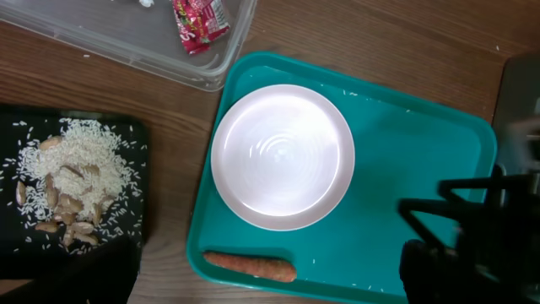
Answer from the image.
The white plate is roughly 185 mm across.
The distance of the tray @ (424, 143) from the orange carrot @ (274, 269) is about 283 mm.
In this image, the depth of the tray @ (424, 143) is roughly 406 mm.
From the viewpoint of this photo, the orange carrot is 356 mm away.
